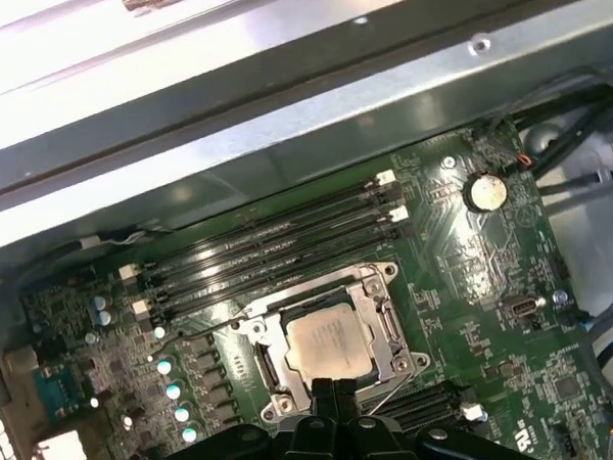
### Tell me whether pixel (191, 7) is closer to the camera than the cover at (387, 327). Reply YES or NO.
NO

### Need to know the nearer one: pixel (208, 62) or pixel (345, 33).
It's pixel (345, 33).

### Tell me the distance between the camera and pixel (87, 190). In cm, please.
That's 8.5 cm.

### Figure out whether pixel (76, 363) or pixel (501, 86) is nearer the camera.
Going with pixel (501, 86).

### Give the depth of pixel (287, 60) relative to the camera. In cm, please.
Pixel (287, 60) sits about 8.3 cm away.

### how far the cover at (387, 327) from pixel (208, 62)
In cm, please.
19.9 cm or so.

